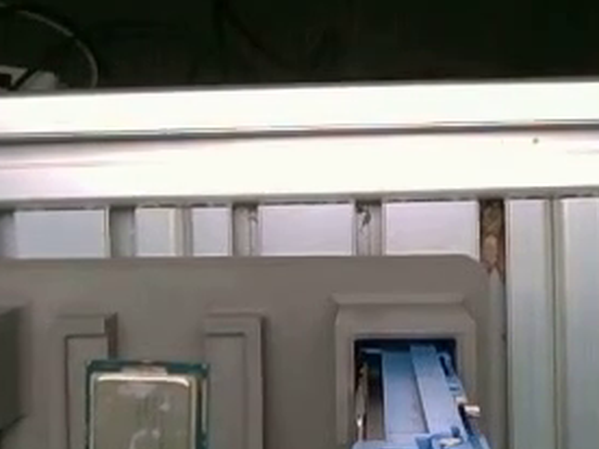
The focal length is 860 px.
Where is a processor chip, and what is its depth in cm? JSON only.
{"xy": [146, 434], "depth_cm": 26.0}
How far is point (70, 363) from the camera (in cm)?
26.5
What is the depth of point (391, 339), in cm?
24.7
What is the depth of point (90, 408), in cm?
26.2
